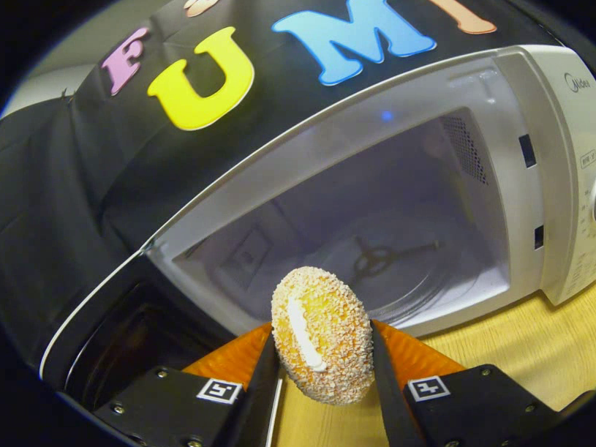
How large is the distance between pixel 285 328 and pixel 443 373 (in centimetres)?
8.0

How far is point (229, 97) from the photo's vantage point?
1.593ft

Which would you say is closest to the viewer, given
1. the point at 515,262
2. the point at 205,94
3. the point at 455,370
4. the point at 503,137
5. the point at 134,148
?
the point at 455,370

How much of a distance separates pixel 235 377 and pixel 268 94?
0.578 metres

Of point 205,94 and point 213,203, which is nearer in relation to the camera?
point 213,203

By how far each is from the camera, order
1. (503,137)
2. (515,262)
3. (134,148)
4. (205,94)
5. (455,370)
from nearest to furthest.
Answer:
(455,370) → (503,137) → (515,262) → (205,94) → (134,148)

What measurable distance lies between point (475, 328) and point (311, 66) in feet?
2.008

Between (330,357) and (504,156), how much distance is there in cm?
16.4

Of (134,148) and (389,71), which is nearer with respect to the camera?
(389,71)

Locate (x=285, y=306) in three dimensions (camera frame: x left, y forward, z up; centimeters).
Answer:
(0.7, 11.4, -4.9)

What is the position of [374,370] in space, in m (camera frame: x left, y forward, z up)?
(-0.035, 0.088, -0.081)

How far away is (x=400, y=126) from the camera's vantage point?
93 mm

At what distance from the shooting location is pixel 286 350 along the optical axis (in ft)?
0.339

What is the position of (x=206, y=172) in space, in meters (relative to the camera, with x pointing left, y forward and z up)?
(0.253, 0.595, 0.158)

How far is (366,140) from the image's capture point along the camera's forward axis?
0.101 meters

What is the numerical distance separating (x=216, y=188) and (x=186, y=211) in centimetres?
3.4

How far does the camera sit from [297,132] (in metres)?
0.104

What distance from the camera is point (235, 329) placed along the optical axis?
194mm

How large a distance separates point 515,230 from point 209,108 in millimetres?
647

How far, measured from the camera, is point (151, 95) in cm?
50.1

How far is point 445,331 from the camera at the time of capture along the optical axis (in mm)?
183

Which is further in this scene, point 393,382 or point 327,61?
point 327,61

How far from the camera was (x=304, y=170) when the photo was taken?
115 mm
